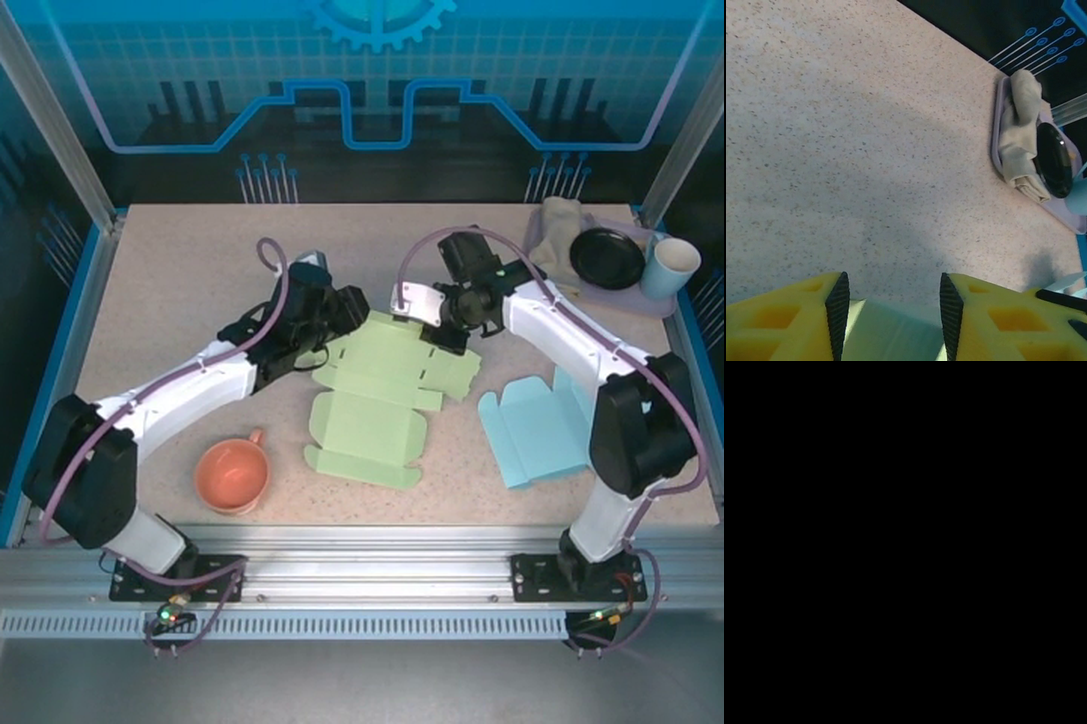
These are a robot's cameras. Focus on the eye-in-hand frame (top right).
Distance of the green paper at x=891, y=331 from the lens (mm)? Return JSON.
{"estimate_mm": 102}
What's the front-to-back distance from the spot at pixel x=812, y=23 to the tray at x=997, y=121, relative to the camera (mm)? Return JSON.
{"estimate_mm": 184}
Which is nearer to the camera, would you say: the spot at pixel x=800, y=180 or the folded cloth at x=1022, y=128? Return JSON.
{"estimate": "spot at pixel x=800, y=180"}
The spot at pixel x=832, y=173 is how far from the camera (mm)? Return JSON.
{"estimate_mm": 292}
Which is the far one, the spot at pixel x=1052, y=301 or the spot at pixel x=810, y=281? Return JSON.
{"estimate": "spot at pixel x=1052, y=301"}
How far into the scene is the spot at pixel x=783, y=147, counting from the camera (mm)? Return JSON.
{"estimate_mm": 266}
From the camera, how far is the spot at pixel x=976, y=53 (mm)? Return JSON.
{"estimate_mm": 552}
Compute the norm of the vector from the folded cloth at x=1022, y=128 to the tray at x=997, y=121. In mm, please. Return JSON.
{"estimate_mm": 44}
